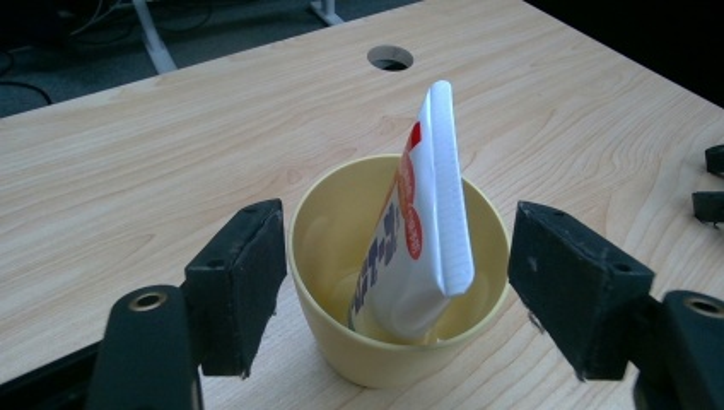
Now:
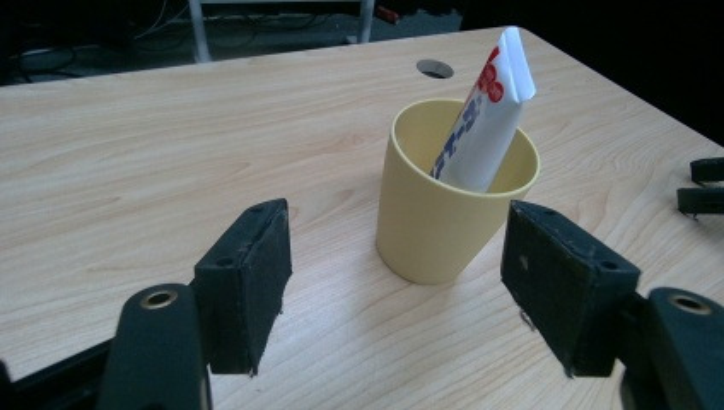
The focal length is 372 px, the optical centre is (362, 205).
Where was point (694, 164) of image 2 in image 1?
[709, 152]
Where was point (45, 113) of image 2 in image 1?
out of view
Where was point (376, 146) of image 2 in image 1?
[318, 182]
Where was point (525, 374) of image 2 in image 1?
out of view
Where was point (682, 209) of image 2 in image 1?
[699, 216]
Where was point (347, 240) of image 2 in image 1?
[280, 333]
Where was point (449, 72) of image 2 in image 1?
[409, 58]
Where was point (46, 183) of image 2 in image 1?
out of view
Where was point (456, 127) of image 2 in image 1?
[380, 231]
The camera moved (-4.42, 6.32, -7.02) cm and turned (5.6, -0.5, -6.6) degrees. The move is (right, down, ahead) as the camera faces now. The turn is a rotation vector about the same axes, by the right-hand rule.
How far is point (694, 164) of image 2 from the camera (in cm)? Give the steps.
In image 1: (709, 152)
Lens distortion: small
With the camera's turn undone = (709, 152) rotated by (-5.6, 0.5, 6.6) degrees = (715, 229)
Disparity in y = 229 - 164 = 65 px
Pixels from centre = 229 - 205 = 24 px
Depth = (focal length × move down - pixels from centre × move ahead) / disparity = (372 × 6.32 - 24 × (-7.02)) / 65 = (2351.04 - (-168.48)) / 65 = 2519.52 / 65 = 38.8 cm
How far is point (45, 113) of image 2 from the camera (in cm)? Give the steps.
In image 1: out of view, so can't triangulate
Estimated depth ≈ 31.9 cm
